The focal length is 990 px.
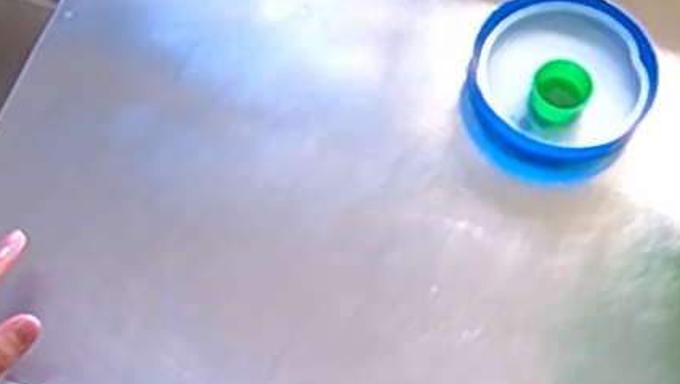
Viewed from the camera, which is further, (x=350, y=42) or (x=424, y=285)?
(x=350, y=42)

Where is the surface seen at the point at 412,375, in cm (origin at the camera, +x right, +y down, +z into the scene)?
(4.5, 11.2, 60.5)

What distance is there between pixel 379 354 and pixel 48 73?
29.4 centimetres

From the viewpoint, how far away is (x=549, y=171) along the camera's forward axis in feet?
2.18

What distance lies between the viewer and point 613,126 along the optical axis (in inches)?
26.16

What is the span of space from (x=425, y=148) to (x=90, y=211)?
8.85 inches

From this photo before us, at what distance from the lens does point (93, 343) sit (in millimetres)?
610

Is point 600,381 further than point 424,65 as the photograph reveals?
No

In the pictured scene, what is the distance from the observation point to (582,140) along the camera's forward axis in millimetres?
664

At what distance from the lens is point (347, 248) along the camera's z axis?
639 mm

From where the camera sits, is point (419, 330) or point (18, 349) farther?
point (419, 330)

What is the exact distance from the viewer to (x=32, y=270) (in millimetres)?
628

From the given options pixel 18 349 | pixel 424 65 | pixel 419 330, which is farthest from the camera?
pixel 424 65

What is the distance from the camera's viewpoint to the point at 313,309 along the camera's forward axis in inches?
24.36

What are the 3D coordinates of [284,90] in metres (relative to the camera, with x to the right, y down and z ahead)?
(-0.038, -0.070, 0.684)

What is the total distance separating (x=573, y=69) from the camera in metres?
0.67

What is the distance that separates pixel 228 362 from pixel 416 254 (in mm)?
138

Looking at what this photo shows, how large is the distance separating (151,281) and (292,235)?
9.5 cm

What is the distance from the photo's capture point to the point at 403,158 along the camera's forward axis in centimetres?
66.6

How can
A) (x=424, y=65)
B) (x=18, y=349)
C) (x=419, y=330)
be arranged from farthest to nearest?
(x=424, y=65) > (x=419, y=330) > (x=18, y=349)

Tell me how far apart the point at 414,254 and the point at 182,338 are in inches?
6.16

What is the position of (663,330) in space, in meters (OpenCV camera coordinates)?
(0.199, 0.085, 0.617)

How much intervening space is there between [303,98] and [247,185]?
0.247ft
